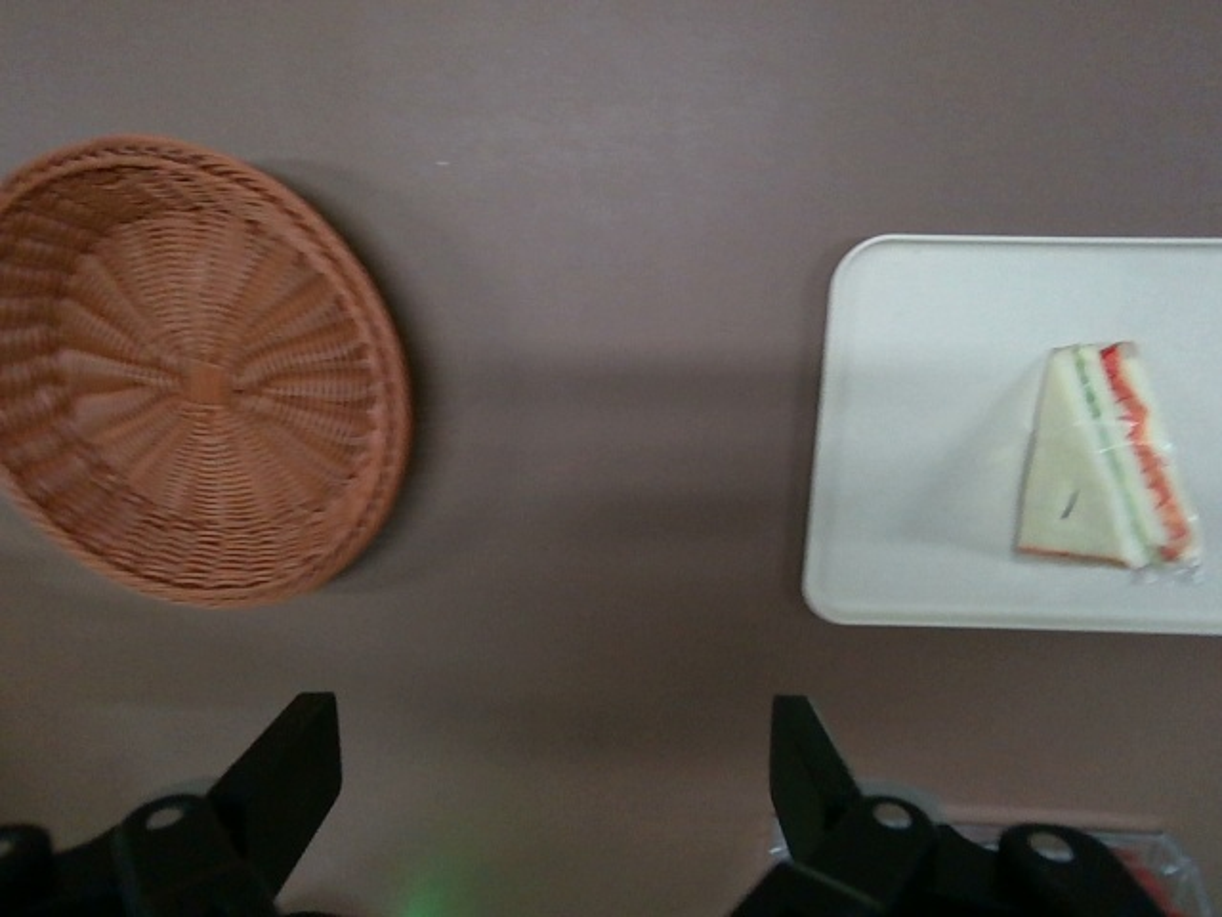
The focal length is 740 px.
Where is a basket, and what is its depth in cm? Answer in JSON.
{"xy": [205, 415], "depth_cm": 49.8}
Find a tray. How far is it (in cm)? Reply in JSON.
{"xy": [944, 323], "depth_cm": 46.6}
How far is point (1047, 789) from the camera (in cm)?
56.9
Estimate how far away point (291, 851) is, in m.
0.127
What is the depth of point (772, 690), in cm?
55.6
